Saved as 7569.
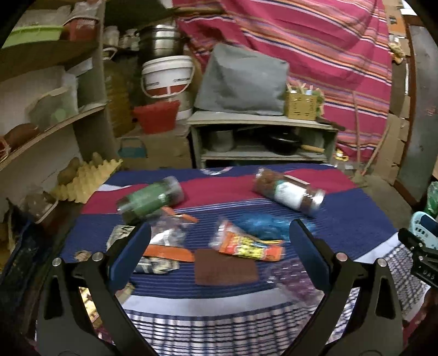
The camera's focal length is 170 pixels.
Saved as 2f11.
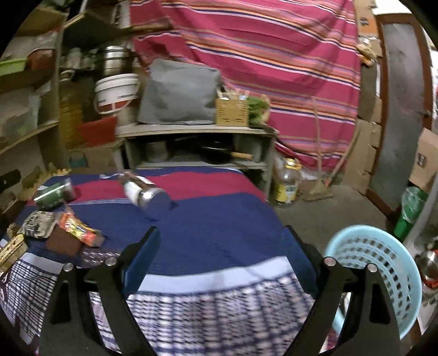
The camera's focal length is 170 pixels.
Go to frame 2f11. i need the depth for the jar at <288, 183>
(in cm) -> 107.1cm
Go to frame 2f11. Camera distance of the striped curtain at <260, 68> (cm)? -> 93.4cm
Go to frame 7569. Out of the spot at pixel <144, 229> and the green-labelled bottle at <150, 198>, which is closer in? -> the spot at pixel <144, 229>
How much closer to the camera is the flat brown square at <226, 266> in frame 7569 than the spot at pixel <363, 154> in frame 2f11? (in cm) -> 94.8cm
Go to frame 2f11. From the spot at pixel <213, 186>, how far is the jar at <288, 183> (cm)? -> 83.9cm
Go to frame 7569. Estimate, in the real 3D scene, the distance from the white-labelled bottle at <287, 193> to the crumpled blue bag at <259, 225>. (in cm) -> 10.2cm
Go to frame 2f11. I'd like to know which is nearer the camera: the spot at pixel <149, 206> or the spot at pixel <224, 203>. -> the spot at pixel <149, 206>
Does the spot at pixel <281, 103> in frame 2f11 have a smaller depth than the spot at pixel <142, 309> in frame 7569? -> no
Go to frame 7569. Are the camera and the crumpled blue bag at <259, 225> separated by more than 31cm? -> no
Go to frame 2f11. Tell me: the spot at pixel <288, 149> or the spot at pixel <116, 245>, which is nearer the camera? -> the spot at pixel <116, 245>
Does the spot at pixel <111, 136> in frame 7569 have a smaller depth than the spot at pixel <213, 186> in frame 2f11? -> no
